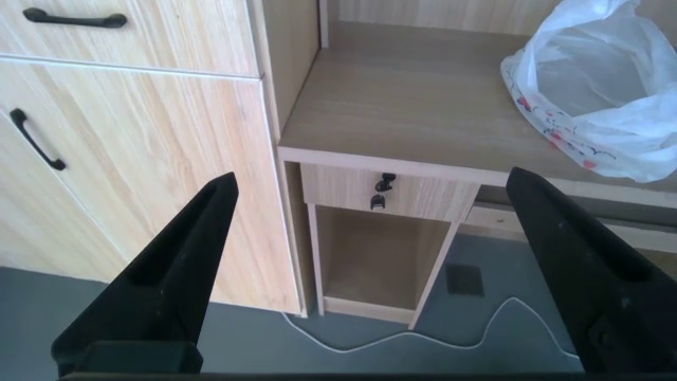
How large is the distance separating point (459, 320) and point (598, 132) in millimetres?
748

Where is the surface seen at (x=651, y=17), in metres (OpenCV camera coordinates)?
(0.642, -0.383, 0.703)

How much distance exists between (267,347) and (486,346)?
0.637 m

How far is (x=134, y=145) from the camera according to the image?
22.27 inches

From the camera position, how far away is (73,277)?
41.37 inches

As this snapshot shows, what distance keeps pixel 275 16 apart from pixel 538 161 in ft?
1.396

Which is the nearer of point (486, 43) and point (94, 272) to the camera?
point (486, 43)

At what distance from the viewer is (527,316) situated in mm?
1055

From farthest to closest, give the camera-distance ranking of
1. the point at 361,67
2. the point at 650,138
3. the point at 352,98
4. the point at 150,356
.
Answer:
the point at 361,67
the point at 352,98
the point at 650,138
the point at 150,356

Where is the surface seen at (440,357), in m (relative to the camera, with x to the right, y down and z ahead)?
(0.294, 0.441, 0.995)

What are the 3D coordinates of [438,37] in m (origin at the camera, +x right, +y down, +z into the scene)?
(0.220, -0.361, 0.748)

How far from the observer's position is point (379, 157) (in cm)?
51.4

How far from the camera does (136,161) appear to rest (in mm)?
594

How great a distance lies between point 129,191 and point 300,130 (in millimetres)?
369

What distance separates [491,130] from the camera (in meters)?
0.556

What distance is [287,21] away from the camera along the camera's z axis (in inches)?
19.35

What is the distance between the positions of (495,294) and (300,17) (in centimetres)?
97.6

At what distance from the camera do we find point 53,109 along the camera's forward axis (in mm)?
532

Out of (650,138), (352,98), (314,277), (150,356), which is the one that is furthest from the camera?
(314,277)

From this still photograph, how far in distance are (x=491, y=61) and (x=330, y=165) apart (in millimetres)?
421

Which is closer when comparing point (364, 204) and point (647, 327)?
point (647, 327)

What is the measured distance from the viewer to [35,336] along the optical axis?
102.0 centimetres

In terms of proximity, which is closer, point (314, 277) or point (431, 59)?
point (431, 59)
